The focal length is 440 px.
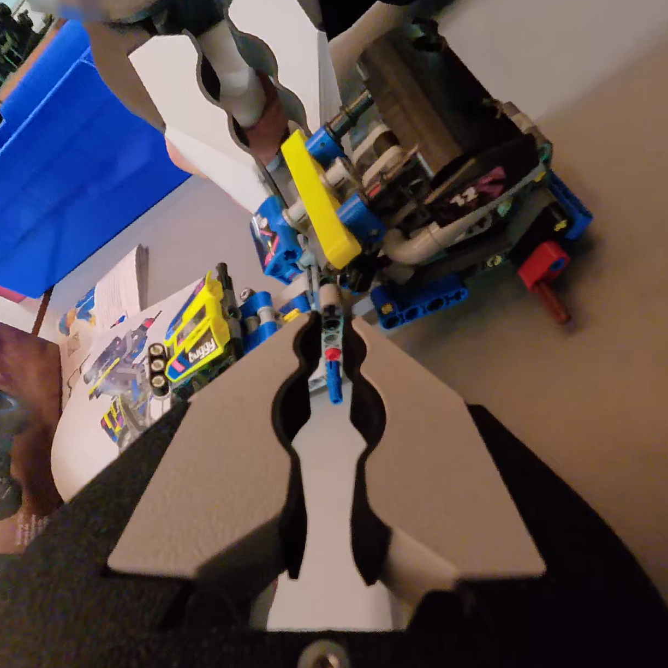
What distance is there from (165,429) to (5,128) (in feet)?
2.00

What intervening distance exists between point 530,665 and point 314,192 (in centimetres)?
12.0

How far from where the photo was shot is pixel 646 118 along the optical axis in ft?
0.53

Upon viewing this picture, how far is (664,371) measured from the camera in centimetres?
12.0

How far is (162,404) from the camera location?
0.22 metres

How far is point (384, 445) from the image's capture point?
0.08 meters

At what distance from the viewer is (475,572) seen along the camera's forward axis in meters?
0.06

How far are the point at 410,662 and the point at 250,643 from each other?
1.9cm

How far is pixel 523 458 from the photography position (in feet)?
0.27

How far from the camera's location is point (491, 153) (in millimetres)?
107

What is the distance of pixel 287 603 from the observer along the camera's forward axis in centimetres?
15.0

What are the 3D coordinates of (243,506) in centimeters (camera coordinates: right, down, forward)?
(-1.5, 2.9, 7.1)

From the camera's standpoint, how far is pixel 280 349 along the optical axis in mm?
114

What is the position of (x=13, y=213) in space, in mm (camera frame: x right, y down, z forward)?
(-272, -99, 379)

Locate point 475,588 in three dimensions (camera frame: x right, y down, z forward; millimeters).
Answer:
(20, 37, 60)
